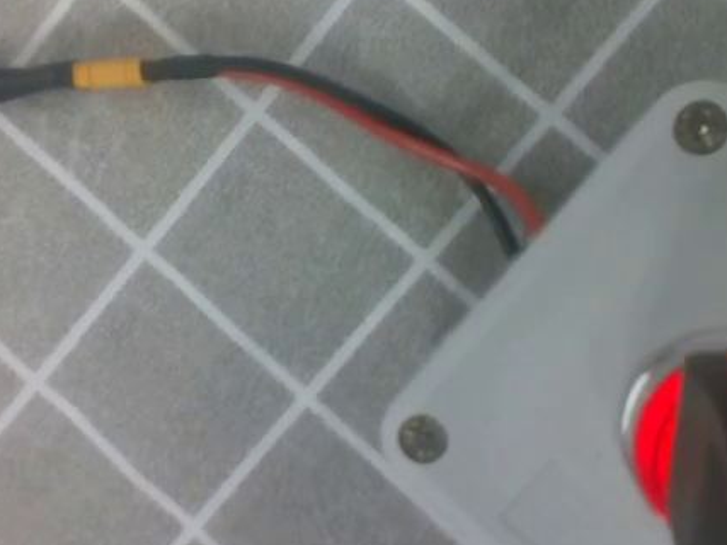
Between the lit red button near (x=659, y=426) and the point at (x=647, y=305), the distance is 1.7 cm.
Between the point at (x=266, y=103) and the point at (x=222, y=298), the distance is 4.4 cm.
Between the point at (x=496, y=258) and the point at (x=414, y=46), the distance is 4.6 cm.
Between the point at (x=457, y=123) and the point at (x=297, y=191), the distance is 3.9 cm.
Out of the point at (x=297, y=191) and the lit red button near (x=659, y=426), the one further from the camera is the point at (x=297, y=191).
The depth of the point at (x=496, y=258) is 21.1 cm.
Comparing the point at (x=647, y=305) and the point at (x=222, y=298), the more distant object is the point at (x=222, y=298).
